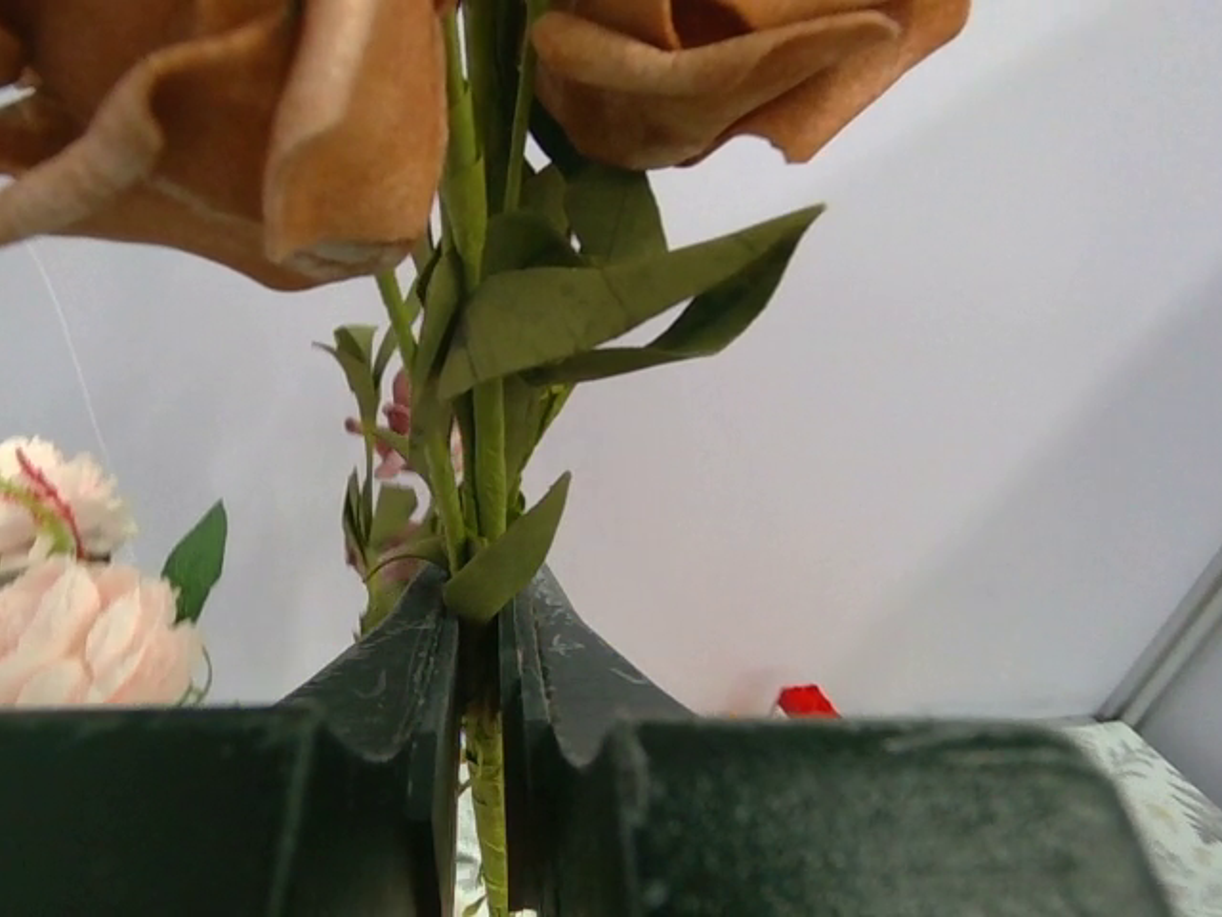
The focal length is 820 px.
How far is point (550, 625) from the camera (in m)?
0.10
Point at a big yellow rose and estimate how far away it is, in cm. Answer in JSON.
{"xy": [671, 75], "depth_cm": 7.6}
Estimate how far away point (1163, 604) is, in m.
0.80
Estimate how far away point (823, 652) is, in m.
0.70
